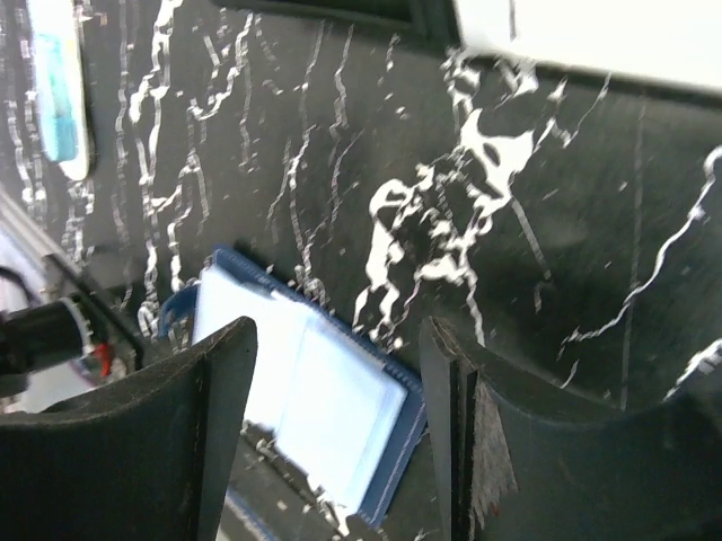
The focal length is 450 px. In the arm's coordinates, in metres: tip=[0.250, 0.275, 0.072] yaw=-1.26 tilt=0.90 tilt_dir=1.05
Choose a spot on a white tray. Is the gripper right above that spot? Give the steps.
White tray: at (587, 34)
Spot straight below the gripper: (424, 288)
Error right in the picture: about 0.062 m
Error up in the picture: about 0.083 m
Picture right, in the arm's axes = (cos(yaw), sin(yaw)) = (cos(-1.26), sin(-1.26)) = (0.306, -0.952)
Picture up, in the arm's axes = (-sin(yaw), cos(yaw)) = (0.952, 0.306)
Move = error right * picture right + error up * picture up = 0.062 * (0.306, -0.952) + 0.083 * (0.952, 0.306) = (0.098, -0.034) m
New position = tip + move = (0.250, 0.275) + (0.098, -0.034) = (0.348, 0.241) m
Distance to move = sqrt(0.098^2 + (-0.034)^2) = 0.104 m
Lined up (within 0.02 m)? 0.104 >= 0.02, so no
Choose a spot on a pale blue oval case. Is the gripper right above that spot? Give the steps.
Pale blue oval case: at (56, 90)
Spot straight below the gripper: (424, 288)
Error right in the picture: about -0.331 m
Error up in the picture: about 0.103 m
Picture right, in the arm's axes = (cos(yaw), sin(yaw)) = (cos(-1.26), sin(-1.26)) = (0.306, -0.952)
Picture up, in the arm's axes = (-sin(yaw), cos(yaw)) = (0.952, 0.306)
Move = error right * picture right + error up * picture up = -0.331 * (0.306, -0.952) + 0.103 * (0.952, 0.306) = (-0.003, 0.347) m
New position = tip + move = (0.250, 0.275) + (-0.003, 0.347) = (0.247, 0.622) m
Distance to move = sqrt((-0.003)^2 + 0.347^2) = 0.347 m
Lined up (within 0.02 m)? 0.347 >= 0.02, so no
